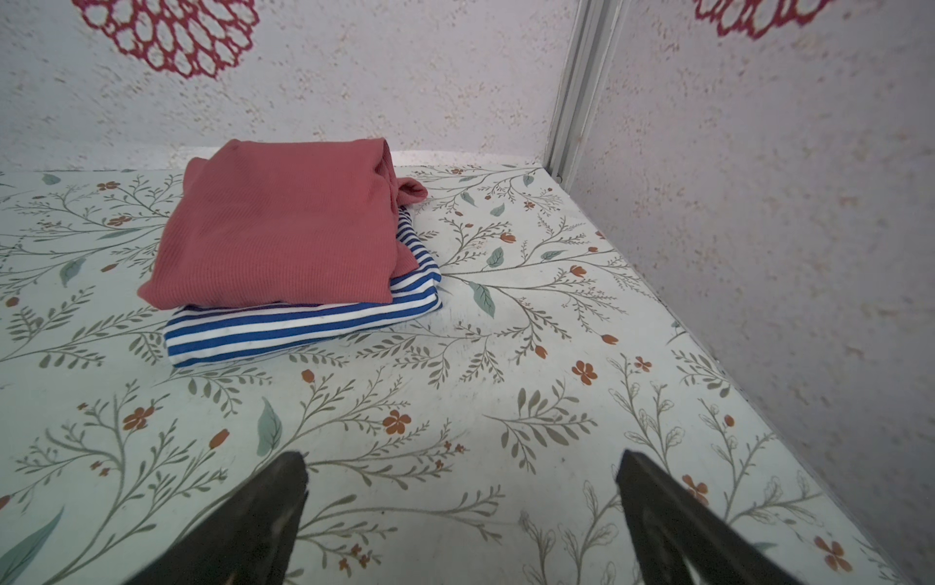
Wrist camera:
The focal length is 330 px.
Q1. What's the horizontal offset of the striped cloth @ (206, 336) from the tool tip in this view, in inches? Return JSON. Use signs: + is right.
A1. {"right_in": -5.9}

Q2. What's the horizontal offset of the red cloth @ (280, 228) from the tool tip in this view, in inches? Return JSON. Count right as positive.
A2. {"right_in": -4.8}

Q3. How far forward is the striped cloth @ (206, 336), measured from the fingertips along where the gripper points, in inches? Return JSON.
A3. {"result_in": 3.9}

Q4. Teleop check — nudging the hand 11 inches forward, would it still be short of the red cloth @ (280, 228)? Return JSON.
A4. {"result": false}

